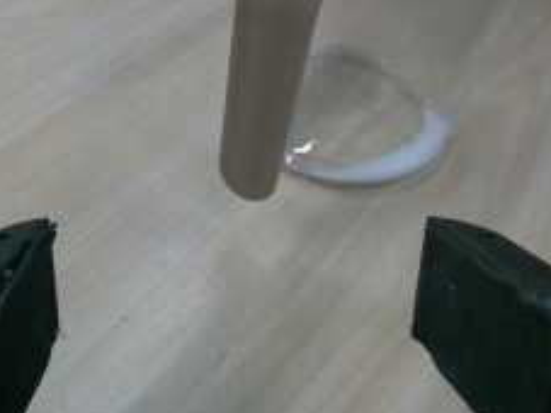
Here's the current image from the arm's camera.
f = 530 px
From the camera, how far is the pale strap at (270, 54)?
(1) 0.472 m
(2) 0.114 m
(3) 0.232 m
(2) 0.114 m
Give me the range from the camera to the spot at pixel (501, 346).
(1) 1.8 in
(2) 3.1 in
(2) 3.1 in
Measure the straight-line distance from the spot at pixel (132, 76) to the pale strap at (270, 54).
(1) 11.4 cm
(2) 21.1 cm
(1) 11.4 cm
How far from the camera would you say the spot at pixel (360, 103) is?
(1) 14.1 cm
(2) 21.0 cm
(2) 21.0 cm
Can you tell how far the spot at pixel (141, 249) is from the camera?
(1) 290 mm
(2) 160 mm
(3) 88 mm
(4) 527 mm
(2) 160 mm
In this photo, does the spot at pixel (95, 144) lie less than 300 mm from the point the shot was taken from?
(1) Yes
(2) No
(1) Yes
